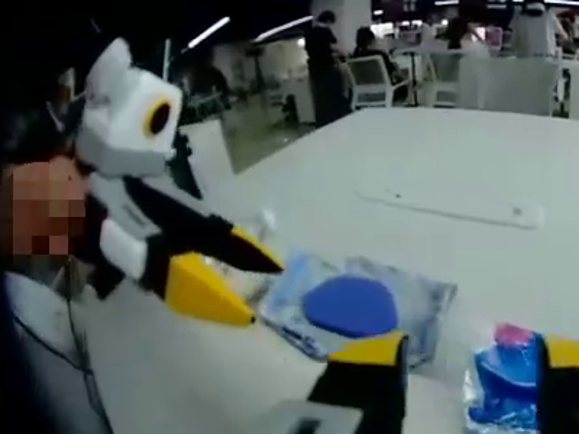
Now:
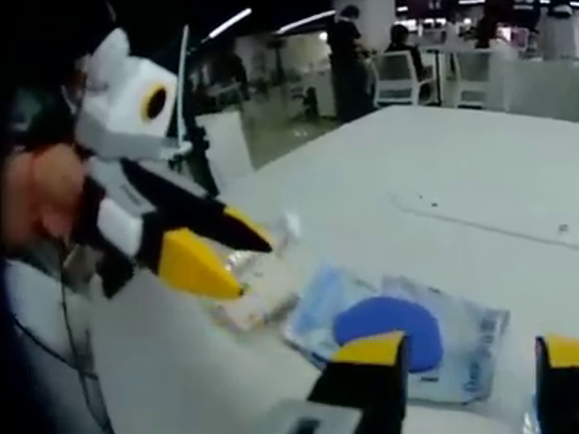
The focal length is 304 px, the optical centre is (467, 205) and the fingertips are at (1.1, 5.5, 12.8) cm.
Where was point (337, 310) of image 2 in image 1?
[305, 290]
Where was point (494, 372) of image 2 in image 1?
[440, 336]
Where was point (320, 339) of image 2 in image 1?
[291, 314]
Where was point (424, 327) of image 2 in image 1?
[382, 301]
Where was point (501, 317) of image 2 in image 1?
[449, 289]
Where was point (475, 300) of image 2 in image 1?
[428, 276]
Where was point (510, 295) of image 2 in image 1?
[462, 272]
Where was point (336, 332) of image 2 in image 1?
[305, 309]
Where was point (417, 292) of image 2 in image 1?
[376, 271]
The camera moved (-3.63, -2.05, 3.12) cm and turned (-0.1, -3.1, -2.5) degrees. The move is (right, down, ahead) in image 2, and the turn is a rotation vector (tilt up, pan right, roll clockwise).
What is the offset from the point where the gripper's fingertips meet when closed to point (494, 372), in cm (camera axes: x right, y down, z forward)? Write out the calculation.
Match in image 1: (440, 336)
Lens distortion: too large to triangulate
Depth ≈ 21.2 cm
Right of the camera ≈ 2.1 cm
Down from the camera ≈ 13.2 cm
From the fingertips = (right, down, depth) − fingertips = (2.1, 13.2, 21.2) − (1.1, 5.5, 12.8) = (1.0, 7.7, 8.4) cm
Between the fingers? no
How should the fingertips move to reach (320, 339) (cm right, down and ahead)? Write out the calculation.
Match in image 1: (291, 314)
Lens distortion: significant, but it mostly cancels in the depth
Without the rotation = (291, 314) rotated by (0.1, 3.1, 2.5) degrees = (308, 303)
Disparity in y = 303 − 339 = -36 px
Pixels from centre = 303 − 205 = 98 px
Depth = (focal length × move down − pixels from centre × move ahead) ÷ disparity = (304 × (-2.05) − 98 × 3.12) ÷ (-36) = (-623.2 − 305.76) ÷ (-36) = -928.96 ÷ (-36) = 25.8 cm
Right of the camera ≈ -14.7 cm
Down from the camera ≈ 13.5 cm
From the fingertips = (right, down, depth) − fingertips = (-14.7, 13.5, 25.8) − (1.1, 5.5, 12.8) = (-15.8, 8.0, 13.0) cm
Between the fingers? no
